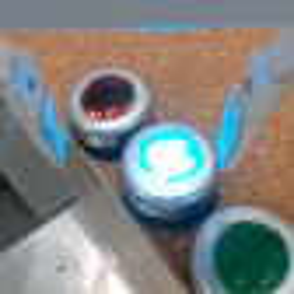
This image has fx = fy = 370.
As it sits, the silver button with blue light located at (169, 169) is 0.045 meters tall.
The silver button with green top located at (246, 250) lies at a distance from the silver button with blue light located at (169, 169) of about 0.067 meters.
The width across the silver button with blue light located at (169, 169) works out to 0.065 meters.
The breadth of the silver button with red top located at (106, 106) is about 0.061 meters.
